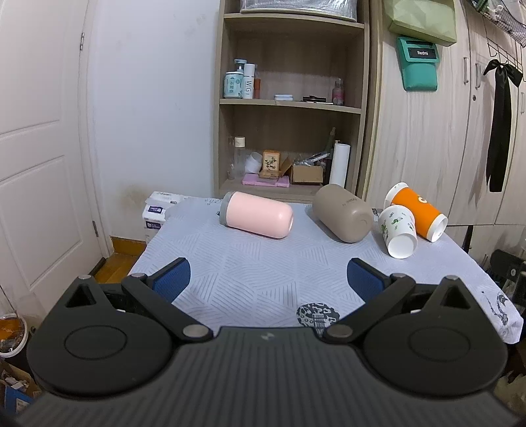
**Question:** I need the width of the pink cup at (260, 215). (in cm) Number only.
**Answer:** 6.0

**Question:** how long is the pink cup at (260, 215)
(in cm) Number only.
**Answer:** 12.0

**Question:** What's the depth to the orange paper cup at (430, 223) (cm)? Number only.
**Answer:** 39.9

